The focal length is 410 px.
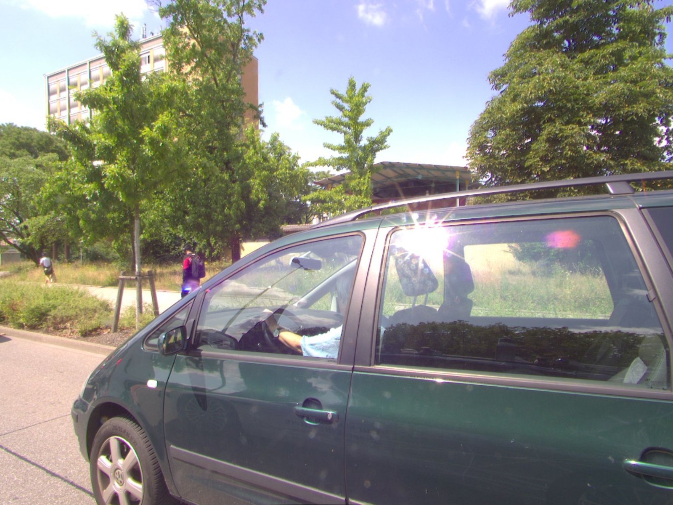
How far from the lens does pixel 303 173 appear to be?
17.7 meters

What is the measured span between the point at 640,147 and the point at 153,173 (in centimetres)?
1321

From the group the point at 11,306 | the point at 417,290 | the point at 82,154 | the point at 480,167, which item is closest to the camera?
the point at 417,290

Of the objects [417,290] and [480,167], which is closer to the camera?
[417,290]

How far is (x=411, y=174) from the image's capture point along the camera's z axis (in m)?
42.9

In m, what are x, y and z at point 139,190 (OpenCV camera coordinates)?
(-3.92, -1.19, 8.07)

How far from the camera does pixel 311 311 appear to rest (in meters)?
3.40

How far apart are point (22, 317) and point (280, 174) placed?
10.5 metres

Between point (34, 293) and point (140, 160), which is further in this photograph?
point (34, 293)

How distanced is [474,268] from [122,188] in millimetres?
6953

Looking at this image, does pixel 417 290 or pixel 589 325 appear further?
pixel 589 325

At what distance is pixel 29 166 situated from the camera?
2644cm

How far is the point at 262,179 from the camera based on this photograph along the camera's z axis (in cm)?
1744

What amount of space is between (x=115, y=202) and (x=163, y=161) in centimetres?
120

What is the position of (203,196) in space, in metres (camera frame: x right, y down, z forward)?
(-6.13, -2.46, 18.76)

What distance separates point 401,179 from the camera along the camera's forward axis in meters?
49.2

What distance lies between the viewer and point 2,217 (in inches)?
1107

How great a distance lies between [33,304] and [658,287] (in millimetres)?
10783

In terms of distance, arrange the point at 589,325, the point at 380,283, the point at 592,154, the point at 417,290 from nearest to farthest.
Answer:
the point at 380,283 → the point at 417,290 → the point at 589,325 → the point at 592,154

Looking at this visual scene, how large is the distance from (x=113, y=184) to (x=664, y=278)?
7519mm

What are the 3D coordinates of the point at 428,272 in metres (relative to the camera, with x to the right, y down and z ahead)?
(0.40, 0.09, 1.84)

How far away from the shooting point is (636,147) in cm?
1299

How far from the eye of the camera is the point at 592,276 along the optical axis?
1394 millimetres
